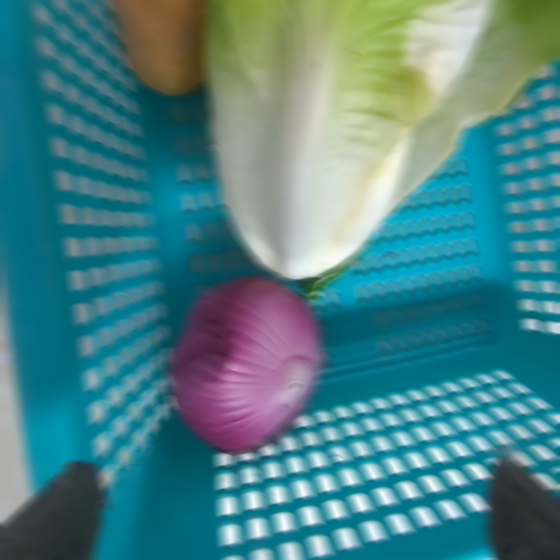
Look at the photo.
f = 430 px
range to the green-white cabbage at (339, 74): 155 mm
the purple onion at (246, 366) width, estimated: 64 mm
